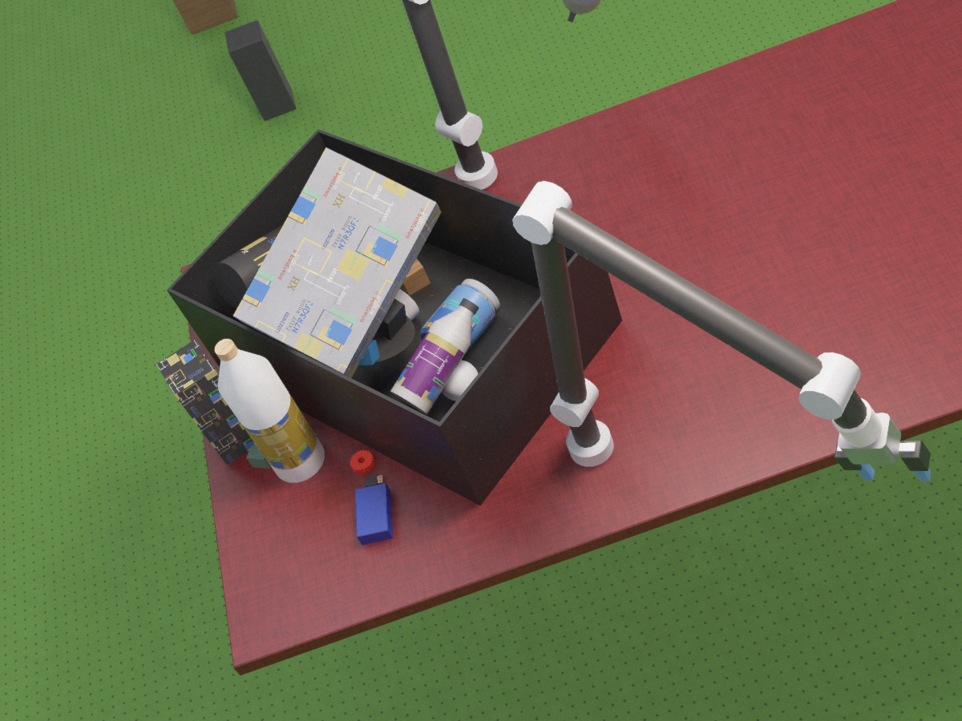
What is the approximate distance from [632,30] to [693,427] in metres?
2.24

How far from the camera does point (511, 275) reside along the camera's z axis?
7.943 feet

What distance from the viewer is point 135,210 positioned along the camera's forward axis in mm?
4209

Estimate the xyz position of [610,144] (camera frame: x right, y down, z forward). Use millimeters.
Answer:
(237, -395, 2563)

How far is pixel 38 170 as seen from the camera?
4.45 meters

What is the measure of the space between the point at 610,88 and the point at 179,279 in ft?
6.48

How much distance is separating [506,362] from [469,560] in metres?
0.30

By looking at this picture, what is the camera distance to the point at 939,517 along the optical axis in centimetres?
292.2

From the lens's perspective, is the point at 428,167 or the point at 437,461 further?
the point at 428,167

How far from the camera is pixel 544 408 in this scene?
221.1cm

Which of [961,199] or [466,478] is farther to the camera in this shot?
[961,199]

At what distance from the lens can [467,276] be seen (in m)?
2.46

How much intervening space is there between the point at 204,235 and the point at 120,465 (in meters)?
0.79

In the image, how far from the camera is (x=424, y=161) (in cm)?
400.1

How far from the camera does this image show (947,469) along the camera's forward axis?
2985 mm

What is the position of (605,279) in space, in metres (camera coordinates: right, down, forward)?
(0.197, -0.129, 2.216)

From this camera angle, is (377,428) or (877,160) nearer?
(377,428)
